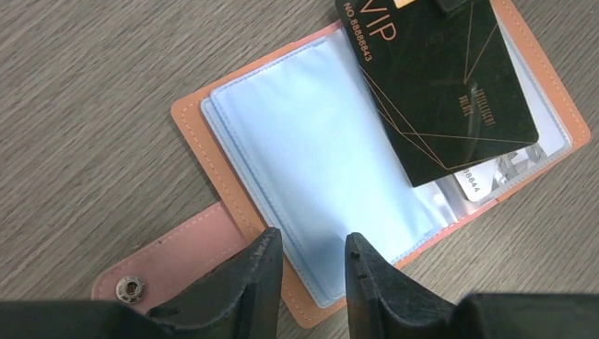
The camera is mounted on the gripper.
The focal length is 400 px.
Is the separation between the open card holder at pixel [297, 161] and the camera under 20 centimetres? Reply YES or NO.
YES
I need to know: is the black card at pixel [444, 87] over 27 centimetres from the camera? Reply YES or NO.
NO
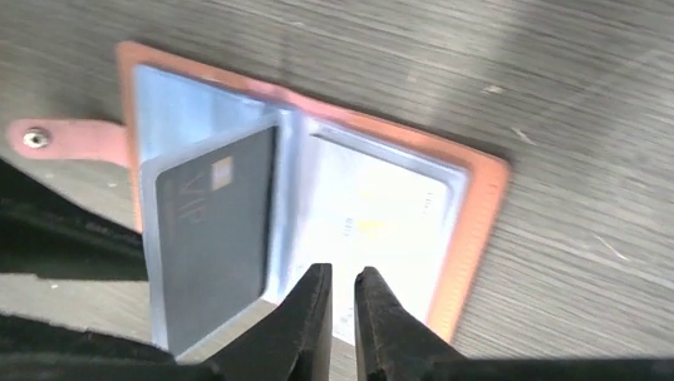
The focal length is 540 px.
Is the separation between the white card at pixel [378, 217] and the camera under 12 centimetres? Reply YES or NO.
NO
I need to know: is the dark card at pixel [215, 229] over 10 centimetres from the camera? Reply YES or NO.
YES
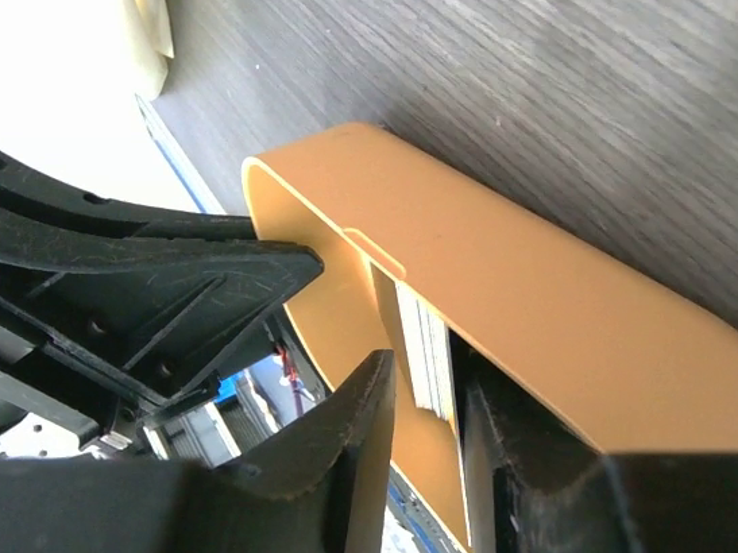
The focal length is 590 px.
Is the separation between the tray at pixel [587, 331] and the camera under 20 centimetres? Reply YES or NO.
YES
I need to know: is the point at [162, 285] over 27 centimetres from the camera? Reply YES or NO.
NO
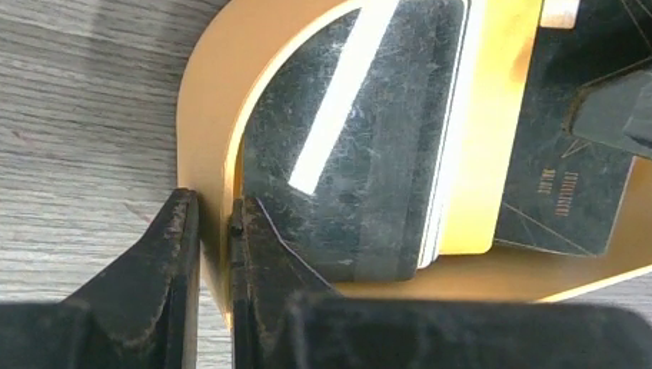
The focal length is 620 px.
Is the separation between the oval wooden tray at pixel [219, 72] and the camera under 20 centimetres? Reply YES or NO.
YES
I need to know: is the point at [312, 163] over 26 centimetres from the camera? Reply YES or NO.
NO
